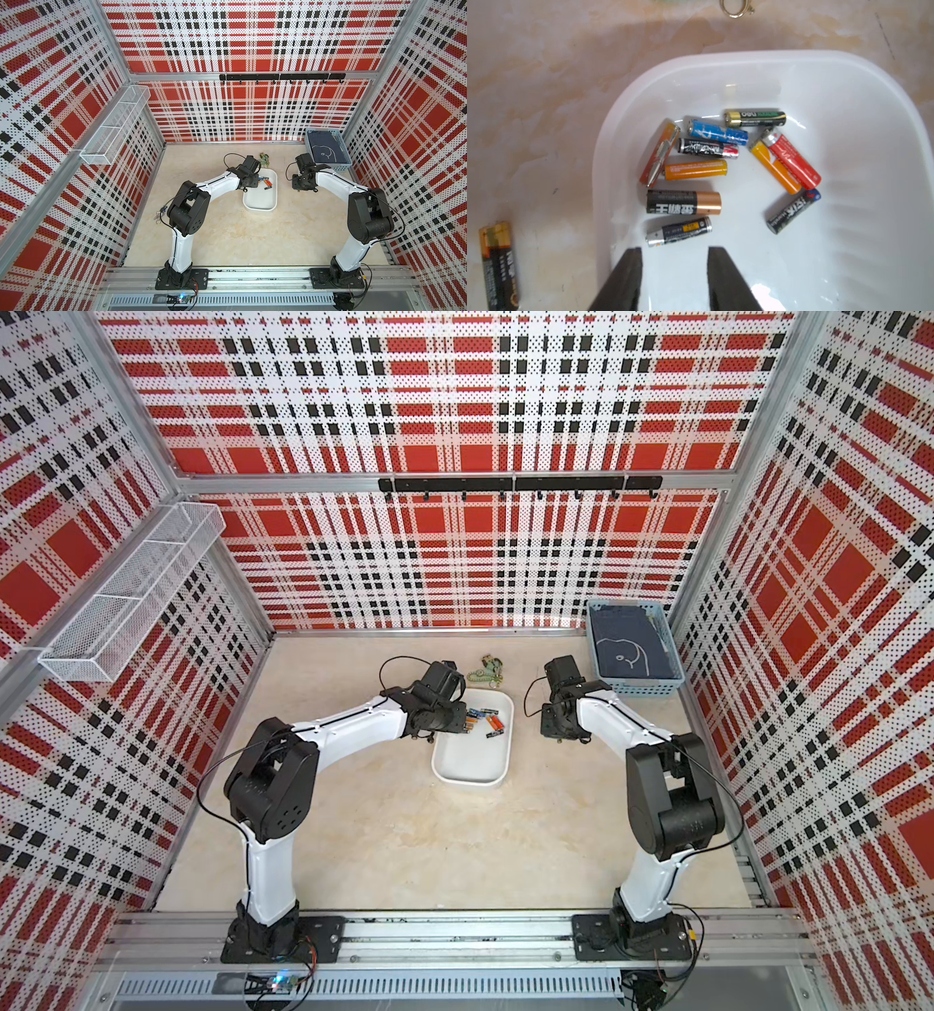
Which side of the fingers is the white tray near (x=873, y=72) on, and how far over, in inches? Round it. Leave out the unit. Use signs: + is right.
4
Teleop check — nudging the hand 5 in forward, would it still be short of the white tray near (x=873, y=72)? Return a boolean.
False
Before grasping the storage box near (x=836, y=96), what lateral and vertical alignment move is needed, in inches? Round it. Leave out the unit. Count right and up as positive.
[4, 2]
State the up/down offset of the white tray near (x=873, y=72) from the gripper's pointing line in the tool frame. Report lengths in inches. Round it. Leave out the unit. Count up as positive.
2
